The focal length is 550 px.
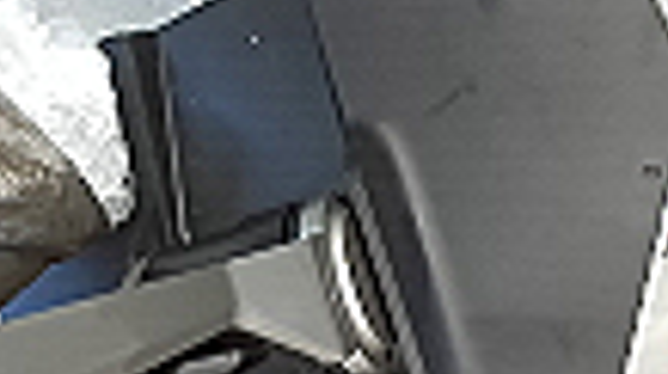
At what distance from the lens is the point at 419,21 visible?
0.422 m

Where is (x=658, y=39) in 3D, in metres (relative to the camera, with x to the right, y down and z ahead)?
(0.210, -0.096, 0.369)

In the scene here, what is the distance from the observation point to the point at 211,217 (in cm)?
51.0

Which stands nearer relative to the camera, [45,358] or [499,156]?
[45,358]

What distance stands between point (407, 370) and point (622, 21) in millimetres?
272

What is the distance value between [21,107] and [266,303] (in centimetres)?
25.0

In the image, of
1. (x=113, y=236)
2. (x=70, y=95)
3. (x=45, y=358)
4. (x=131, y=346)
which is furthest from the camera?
(x=113, y=236)

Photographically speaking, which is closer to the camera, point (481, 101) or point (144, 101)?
point (481, 101)

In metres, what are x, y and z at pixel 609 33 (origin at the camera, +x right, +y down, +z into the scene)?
(0.184, -0.103, 0.379)

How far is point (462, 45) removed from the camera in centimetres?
41.1

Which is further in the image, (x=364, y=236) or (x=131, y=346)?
(x=364, y=236)

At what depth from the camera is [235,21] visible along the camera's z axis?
509 mm

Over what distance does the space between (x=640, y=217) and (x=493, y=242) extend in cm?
9.1

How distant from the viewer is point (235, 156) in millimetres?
503

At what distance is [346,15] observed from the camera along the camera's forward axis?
1.449ft

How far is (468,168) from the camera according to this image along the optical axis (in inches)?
15.75

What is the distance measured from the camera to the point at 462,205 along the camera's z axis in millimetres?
398

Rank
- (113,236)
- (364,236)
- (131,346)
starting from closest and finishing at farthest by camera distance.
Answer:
(131,346) → (364,236) → (113,236)

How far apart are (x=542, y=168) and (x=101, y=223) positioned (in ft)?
1.096

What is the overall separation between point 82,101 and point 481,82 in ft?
1.029

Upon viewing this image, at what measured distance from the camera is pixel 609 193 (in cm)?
37.1

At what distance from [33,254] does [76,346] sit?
9.44 inches

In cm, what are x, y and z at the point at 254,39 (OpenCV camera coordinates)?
(-7.3, -13.5, 50.3)
